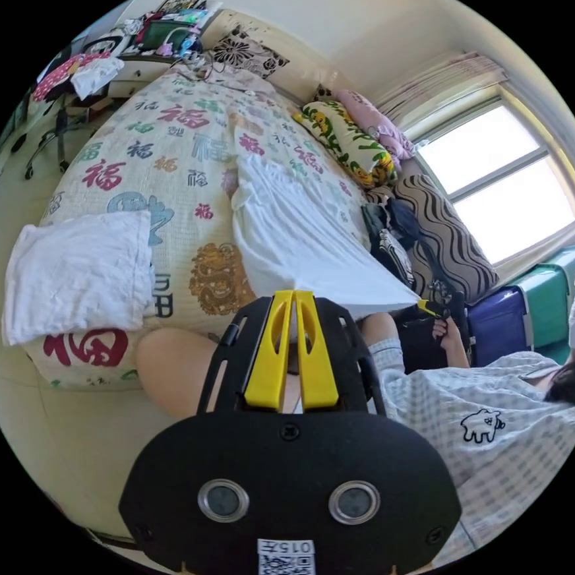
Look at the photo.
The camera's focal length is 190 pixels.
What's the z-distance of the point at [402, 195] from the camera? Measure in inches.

52.6

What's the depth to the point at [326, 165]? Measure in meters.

1.155

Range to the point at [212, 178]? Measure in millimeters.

558

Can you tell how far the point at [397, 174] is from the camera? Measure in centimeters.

137.5

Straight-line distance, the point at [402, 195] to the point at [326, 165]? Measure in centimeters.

77.3

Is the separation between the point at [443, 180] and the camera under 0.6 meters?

No

